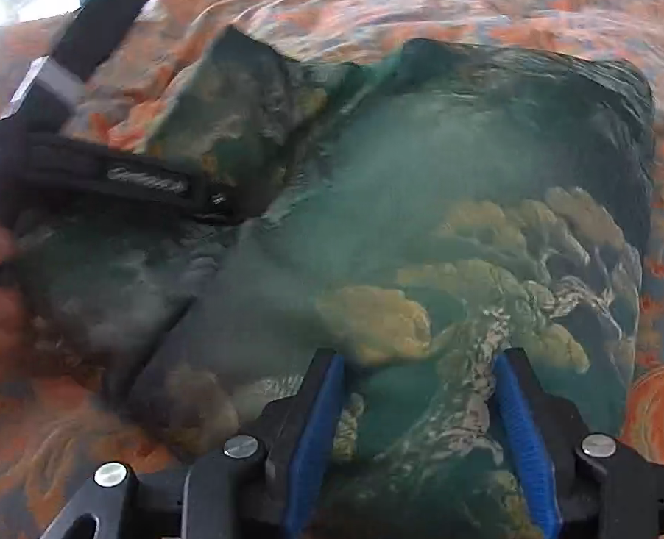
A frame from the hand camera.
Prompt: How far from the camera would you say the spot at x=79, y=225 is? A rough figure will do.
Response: 0.16m.

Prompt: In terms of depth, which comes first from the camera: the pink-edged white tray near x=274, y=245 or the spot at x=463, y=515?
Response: Not in the image.

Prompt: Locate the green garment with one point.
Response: x=426, y=203

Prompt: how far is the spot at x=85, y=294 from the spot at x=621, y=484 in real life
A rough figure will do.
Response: 0.17m.

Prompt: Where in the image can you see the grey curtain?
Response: Not visible.

